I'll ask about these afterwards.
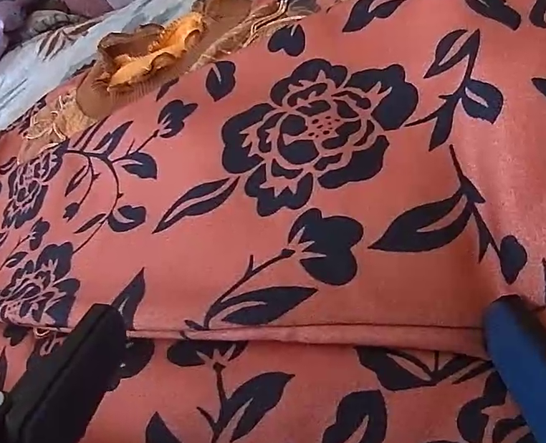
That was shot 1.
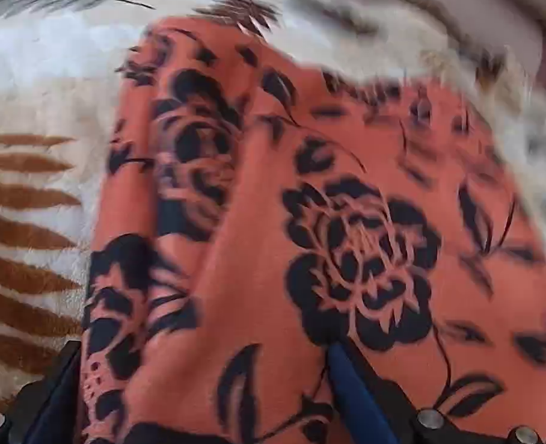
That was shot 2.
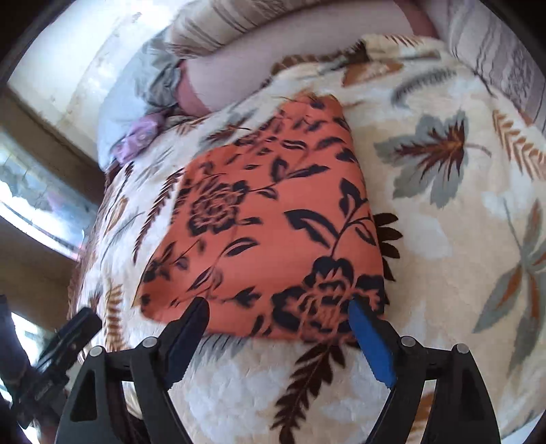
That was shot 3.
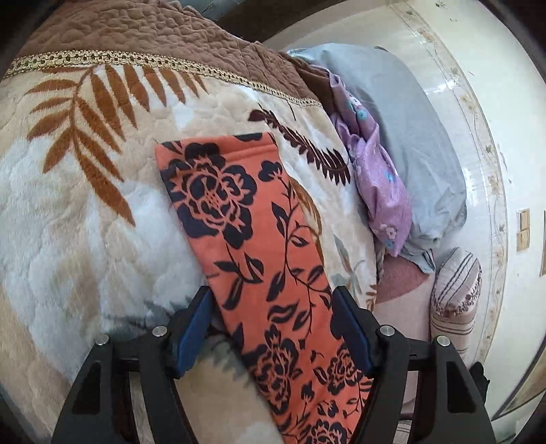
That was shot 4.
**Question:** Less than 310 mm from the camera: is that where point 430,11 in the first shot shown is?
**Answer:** yes

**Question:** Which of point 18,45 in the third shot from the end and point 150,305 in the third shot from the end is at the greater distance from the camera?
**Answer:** point 18,45 in the third shot from the end

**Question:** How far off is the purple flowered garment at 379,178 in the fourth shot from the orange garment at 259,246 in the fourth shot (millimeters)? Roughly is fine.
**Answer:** 283 mm

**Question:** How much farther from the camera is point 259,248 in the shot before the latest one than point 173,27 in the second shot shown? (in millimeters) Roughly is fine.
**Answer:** 33 mm

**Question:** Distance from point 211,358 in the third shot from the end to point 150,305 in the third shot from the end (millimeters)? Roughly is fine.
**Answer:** 21 mm

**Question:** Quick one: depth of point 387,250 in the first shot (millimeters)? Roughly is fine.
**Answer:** 115 mm

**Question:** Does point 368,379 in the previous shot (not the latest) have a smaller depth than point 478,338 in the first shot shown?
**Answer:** no

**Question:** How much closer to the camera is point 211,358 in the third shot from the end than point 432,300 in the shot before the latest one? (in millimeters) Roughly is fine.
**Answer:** 53 mm

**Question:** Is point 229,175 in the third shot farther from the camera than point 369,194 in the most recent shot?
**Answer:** no

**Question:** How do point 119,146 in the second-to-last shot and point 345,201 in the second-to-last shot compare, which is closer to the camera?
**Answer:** point 345,201 in the second-to-last shot

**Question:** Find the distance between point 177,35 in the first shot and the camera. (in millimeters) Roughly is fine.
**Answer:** 269 mm

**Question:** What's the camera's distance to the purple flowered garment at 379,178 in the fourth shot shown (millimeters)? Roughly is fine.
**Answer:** 322 mm

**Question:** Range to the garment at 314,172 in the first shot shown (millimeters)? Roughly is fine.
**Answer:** 140 mm

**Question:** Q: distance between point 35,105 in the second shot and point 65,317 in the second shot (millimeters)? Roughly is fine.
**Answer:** 112 mm

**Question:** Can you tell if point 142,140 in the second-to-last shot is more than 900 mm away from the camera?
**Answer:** no

